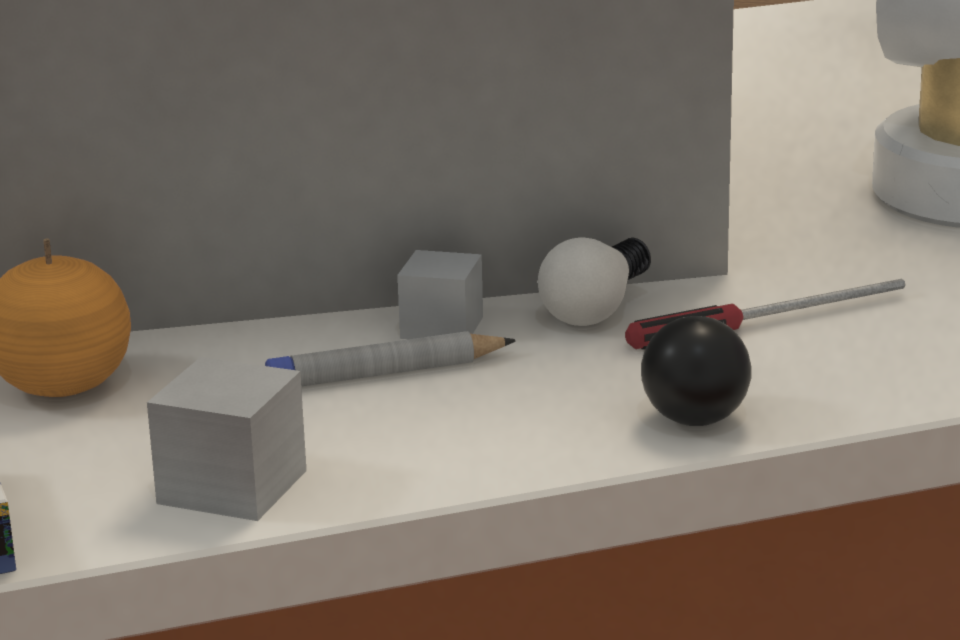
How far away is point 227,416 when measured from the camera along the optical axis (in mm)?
769

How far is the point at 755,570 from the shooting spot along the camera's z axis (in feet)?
7.916

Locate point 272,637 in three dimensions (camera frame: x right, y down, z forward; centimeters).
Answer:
(-22.2, 33.9, 230.9)

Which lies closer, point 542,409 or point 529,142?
point 542,409

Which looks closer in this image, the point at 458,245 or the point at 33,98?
the point at 33,98

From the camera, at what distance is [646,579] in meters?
2.401

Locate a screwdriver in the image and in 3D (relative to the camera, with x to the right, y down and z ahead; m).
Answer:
(736,315), at (0.109, -0.002, 0.920)

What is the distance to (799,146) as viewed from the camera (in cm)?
114.6

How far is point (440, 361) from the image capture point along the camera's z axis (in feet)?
2.933

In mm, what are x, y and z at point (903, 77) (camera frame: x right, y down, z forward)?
(245, -141, 1253)

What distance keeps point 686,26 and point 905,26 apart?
0.462ft

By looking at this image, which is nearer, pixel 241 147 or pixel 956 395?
pixel 956 395

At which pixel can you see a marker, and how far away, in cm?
(389, 357), 88.7 cm

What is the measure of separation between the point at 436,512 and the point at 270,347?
16.6cm

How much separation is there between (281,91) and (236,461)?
20.2 cm

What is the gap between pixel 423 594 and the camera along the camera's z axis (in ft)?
7.818

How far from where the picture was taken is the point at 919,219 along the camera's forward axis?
1041 mm

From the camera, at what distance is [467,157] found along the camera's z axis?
3.083 feet

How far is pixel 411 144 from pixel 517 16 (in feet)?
0.234
